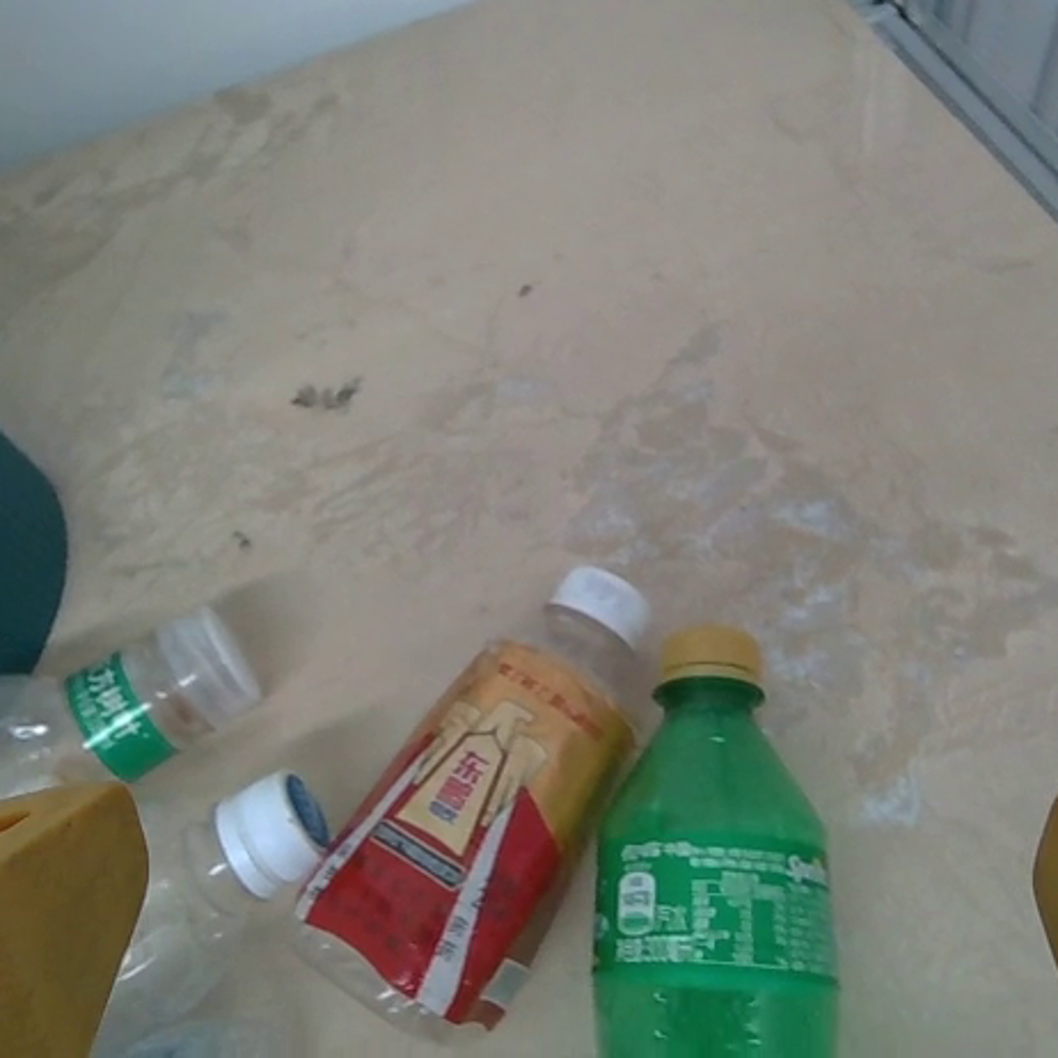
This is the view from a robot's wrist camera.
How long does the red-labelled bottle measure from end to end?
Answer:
13.1 cm
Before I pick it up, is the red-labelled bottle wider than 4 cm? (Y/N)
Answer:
Y
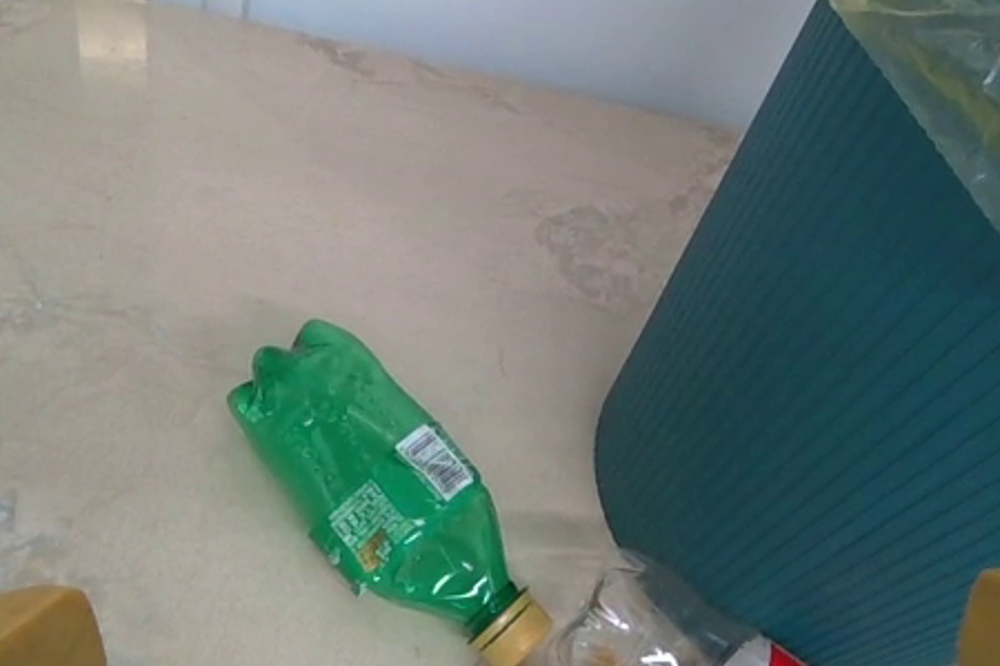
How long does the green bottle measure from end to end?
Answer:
16.0 cm
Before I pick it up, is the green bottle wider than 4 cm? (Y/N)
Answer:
Y
